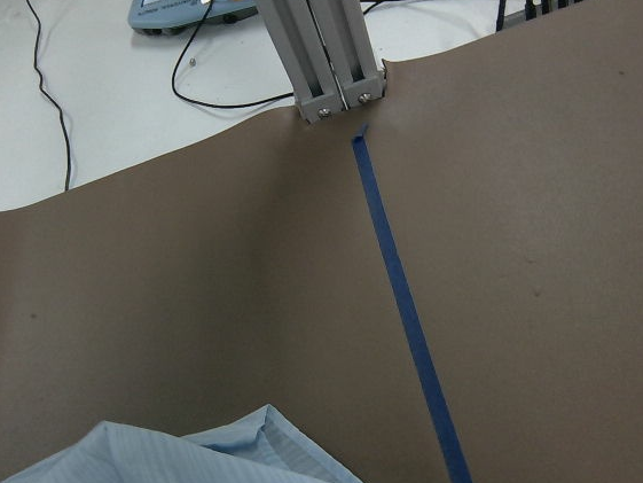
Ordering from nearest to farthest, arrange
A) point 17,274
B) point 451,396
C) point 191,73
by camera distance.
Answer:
point 451,396, point 17,274, point 191,73

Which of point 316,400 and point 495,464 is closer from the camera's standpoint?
point 495,464

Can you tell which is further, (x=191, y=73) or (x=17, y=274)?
(x=191, y=73)

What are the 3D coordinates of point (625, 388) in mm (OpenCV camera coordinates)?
(156, 75, 269)

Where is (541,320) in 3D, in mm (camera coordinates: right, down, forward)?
(125, 45, 298)

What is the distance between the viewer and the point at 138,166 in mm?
459

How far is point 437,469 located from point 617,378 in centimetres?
10.5

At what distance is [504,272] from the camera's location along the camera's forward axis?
12.53 inches

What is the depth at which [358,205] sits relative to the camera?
373 millimetres

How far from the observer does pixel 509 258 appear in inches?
12.67

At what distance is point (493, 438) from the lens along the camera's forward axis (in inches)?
10.87

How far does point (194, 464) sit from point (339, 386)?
0.327 feet

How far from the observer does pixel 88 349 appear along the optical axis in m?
0.383

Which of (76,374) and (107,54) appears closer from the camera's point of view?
(76,374)

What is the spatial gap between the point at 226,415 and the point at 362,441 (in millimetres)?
88

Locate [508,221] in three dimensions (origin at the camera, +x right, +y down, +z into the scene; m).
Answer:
(0.118, -0.012, 0.334)

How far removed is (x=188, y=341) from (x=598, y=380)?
0.251m

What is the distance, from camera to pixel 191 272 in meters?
0.388

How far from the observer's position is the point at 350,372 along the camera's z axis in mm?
317

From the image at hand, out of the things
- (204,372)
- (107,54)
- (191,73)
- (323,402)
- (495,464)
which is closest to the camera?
(495,464)

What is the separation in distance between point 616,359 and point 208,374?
0.240m

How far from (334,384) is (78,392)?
184 mm

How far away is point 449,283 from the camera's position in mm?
325
